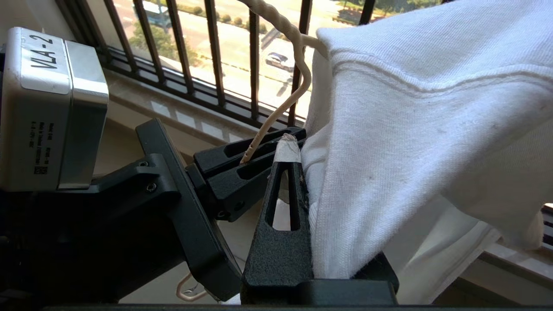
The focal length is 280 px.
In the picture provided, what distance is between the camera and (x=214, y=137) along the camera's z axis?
88.9 cm

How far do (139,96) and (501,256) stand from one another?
1.182m

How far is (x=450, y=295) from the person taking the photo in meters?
0.869

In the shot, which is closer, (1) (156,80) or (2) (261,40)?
(2) (261,40)

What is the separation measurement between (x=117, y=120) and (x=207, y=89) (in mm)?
509

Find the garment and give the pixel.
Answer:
[410, 129]

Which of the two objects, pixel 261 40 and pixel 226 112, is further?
pixel 226 112

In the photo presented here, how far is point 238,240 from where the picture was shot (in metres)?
0.972

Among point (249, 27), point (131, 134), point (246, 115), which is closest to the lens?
point (249, 27)

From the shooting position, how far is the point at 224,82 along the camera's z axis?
881mm

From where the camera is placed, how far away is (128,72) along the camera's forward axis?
39.61 inches

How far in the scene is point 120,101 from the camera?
3.294ft

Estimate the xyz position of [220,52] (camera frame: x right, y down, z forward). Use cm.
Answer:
(-15.8, -30.0, 78.8)

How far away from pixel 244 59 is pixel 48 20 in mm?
769

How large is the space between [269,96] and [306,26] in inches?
11.17

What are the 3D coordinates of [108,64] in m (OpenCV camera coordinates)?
(-0.623, -0.348, 1.028)

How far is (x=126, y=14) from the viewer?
0.896 m

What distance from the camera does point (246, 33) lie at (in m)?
0.708
